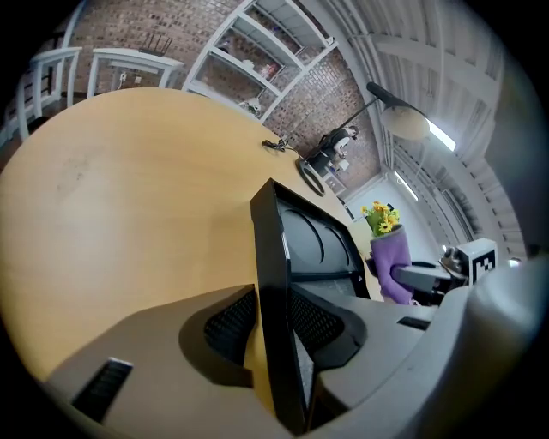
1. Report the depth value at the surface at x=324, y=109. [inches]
In camera coordinates, the surface at x=324, y=109 has a depth of 74.6 in.
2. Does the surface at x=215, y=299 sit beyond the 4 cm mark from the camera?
Yep
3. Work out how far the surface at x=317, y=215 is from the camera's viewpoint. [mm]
The z-distance from the camera to the surface at x=317, y=215 is 209 mm.
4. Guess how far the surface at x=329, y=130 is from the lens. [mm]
Measured from the camera, the surface at x=329, y=130 is 2309 mm away.
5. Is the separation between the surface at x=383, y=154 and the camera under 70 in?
Nope
